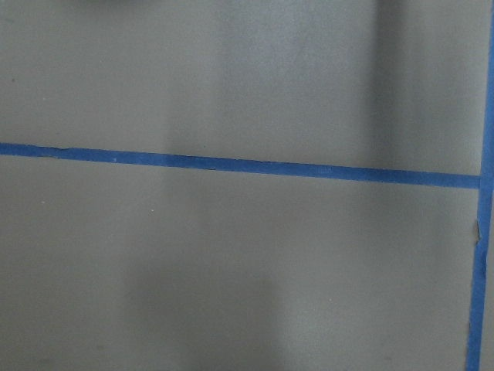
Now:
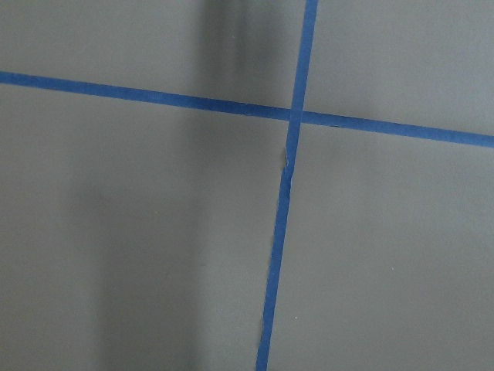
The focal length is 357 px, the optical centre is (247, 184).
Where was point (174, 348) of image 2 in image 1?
out of view
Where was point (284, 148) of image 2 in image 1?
[475, 220]
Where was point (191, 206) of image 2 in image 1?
[369, 291]
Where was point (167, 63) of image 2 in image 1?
[335, 134]
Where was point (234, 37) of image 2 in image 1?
[409, 101]
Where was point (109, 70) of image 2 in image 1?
[273, 146]
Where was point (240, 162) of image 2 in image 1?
[424, 239]
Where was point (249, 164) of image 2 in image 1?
[435, 240]
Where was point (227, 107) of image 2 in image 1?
[406, 177]
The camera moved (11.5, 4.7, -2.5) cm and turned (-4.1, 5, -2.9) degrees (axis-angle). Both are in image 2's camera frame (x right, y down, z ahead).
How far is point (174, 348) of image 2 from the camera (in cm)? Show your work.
In image 1: out of view, so can't triangulate
Depth by eye ≈ 31.7 cm
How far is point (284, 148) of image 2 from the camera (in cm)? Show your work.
In image 1: (475, 220)
Lens distortion: small
Without the rotation = (475, 220) rotated by (4.1, -5, 2.9) degrees = (431, 203)
Shift in x = 431 − 284 = 147 px
Pixels from centre = 431 − 247 = 184 px
Depth = (focal length × move right − pixels from centre × move ahead) / shift = (357 × 11.5 − 184 × (-2.5)) / 147 = (4105.5 − (-460)) / 147 = 4565.5 / 147 = 31.1 cm
